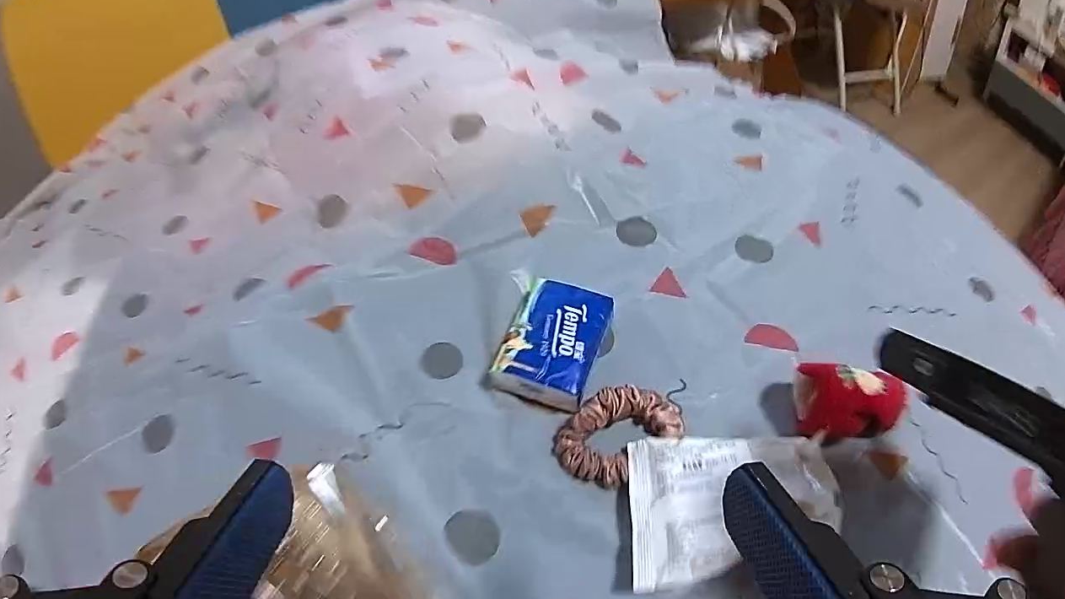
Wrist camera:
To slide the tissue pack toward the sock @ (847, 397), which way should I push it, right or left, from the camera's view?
right
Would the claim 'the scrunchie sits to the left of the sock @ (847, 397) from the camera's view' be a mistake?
no
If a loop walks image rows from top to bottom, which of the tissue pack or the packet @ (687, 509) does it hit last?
the packet
